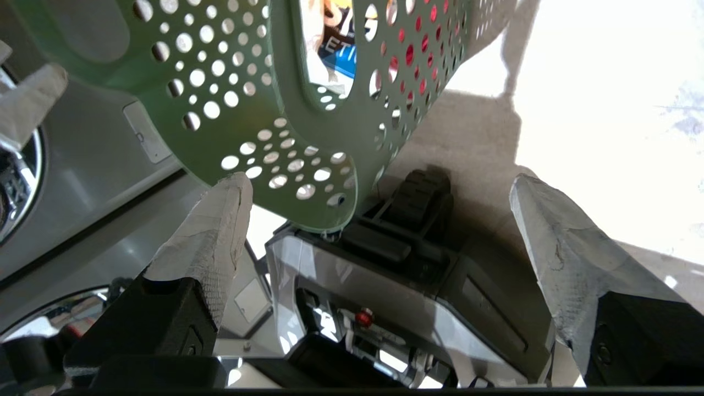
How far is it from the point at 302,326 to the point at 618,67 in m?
0.615

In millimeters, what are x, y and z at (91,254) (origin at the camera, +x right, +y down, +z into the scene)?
(-647, 136, 876)

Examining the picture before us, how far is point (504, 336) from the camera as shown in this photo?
0.415m

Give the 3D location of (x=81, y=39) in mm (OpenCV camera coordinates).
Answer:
(-576, -342, 750)

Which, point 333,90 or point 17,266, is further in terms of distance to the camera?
point 17,266

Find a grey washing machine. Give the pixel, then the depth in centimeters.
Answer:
(83, 165), 80.1 centimeters

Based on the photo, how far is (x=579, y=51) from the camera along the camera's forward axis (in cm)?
37.8

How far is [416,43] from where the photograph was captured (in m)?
0.280

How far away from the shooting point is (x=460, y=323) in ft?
1.300

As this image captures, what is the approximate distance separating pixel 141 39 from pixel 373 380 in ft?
1.643

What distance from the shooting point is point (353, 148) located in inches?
9.48

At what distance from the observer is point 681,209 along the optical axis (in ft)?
1.347

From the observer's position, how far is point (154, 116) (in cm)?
38.4

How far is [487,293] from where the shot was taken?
0.426m

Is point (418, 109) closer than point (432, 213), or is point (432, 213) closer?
point (418, 109)

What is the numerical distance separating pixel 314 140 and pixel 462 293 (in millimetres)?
293

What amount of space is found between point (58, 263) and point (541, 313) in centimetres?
101.8

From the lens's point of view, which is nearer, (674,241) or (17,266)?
(674,241)
